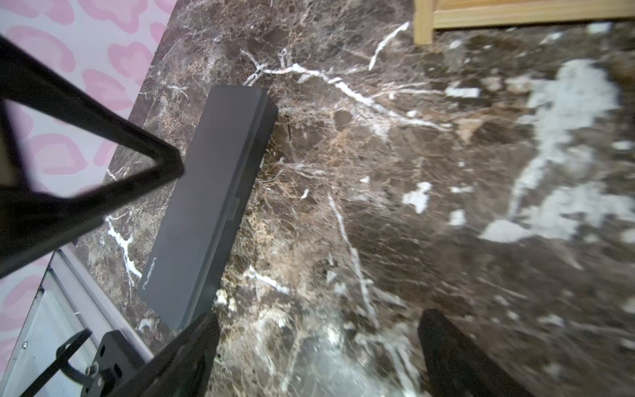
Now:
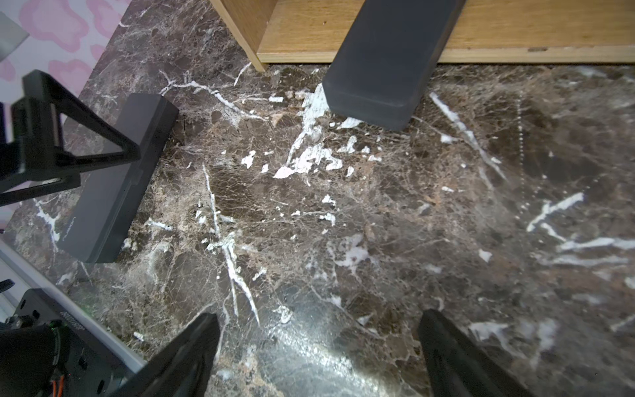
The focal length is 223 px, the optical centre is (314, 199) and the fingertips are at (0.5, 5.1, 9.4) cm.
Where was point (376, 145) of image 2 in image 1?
out of view
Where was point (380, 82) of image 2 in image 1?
out of view
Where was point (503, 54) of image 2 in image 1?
out of view
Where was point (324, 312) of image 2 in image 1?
out of view
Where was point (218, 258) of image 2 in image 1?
[379, 364]
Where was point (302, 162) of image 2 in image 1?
[550, 217]
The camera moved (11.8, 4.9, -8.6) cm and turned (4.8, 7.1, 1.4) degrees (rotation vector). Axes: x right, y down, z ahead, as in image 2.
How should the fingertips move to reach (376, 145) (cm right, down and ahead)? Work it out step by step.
In image 1: out of view, so can't triangulate
Depth by eye ≈ 19.3 cm
Right of the camera ≈ 5.4 cm
Down from the camera ≈ -4.3 cm
Offset = (right, down, depth) − fingertips = (5.4, -4.3, 19.3) − (0.5, 5.1, 9.4) = (4.9, -9.4, 9.9) cm
If I closed now, would that point be between the fingertips? no
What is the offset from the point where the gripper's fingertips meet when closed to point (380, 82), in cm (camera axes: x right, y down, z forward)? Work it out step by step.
In image 1: out of view, so can't triangulate
Depth by eye ≈ 15.4 cm
Right of the camera ≈ 4.6 cm
Down from the camera ≈ -7.5 cm
Offset = (right, down, depth) − fingertips = (4.6, -7.5, 15.4) − (0.5, 5.1, 9.4) = (4.1, -12.6, 6.0) cm
If I closed now, would that point be between the fingertips? no
